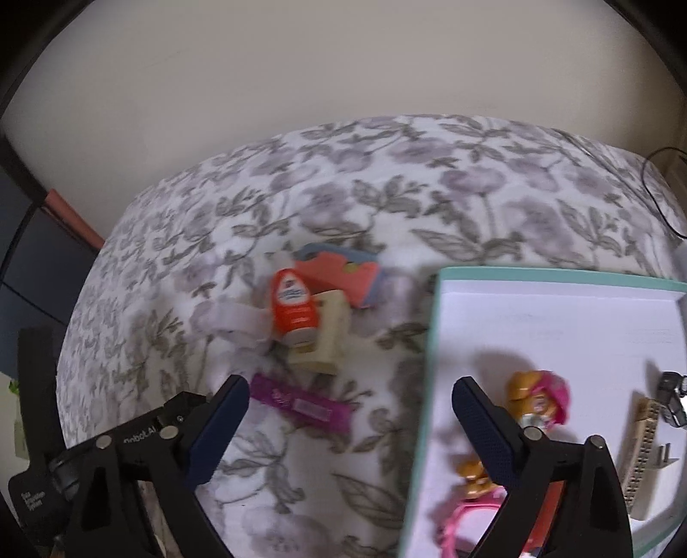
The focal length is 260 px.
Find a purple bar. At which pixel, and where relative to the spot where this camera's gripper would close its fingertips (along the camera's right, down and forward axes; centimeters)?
(301, 406), offset (-3.3, 3.3, 3.6)

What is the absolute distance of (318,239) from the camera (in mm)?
238

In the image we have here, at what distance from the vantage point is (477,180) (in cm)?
22.0

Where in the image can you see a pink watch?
[455, 520]

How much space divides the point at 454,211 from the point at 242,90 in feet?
1.341

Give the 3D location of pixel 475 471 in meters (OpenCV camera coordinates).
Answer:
(0.066, 0.087, 0.104)

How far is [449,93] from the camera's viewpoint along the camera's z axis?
0.871 feet

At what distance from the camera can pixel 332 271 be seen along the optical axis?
0.194 meters

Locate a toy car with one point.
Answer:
(672, 397)

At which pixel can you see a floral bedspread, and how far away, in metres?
(430, 206), 0.220 metres

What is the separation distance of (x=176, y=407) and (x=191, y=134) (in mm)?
546

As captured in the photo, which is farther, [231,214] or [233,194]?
[233,194]

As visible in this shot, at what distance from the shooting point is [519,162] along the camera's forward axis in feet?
0.713

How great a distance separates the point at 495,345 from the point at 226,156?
1.739ft

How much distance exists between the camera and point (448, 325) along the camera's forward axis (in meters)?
0.170

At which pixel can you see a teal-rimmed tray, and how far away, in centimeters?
[434,326], 14.6 centimeters

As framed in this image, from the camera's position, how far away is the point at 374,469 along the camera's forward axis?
144 mm

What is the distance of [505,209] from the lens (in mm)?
197

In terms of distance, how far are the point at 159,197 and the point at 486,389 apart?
67.5 centimetres

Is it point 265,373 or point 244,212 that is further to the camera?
point 244,212

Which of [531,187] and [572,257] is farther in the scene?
[531,187]

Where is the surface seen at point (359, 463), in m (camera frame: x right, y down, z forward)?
(0.007, 0.104, 0.148)
